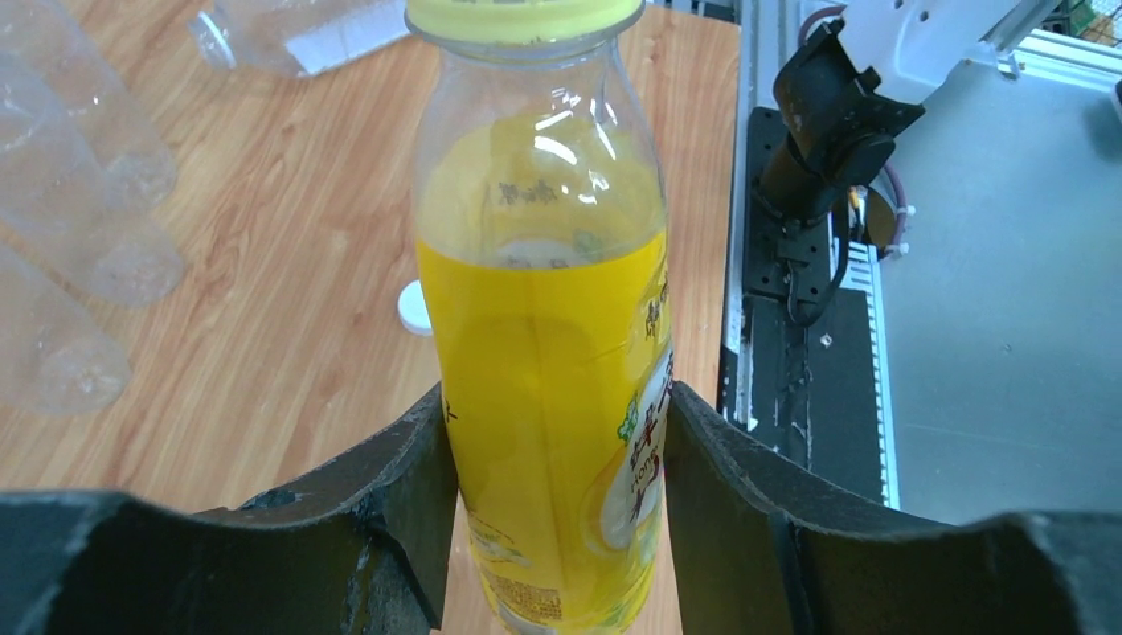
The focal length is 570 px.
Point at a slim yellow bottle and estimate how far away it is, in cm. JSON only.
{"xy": [539, 201], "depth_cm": 9.0}
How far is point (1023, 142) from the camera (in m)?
0.571
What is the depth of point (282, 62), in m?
0.455
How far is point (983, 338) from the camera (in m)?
0.463
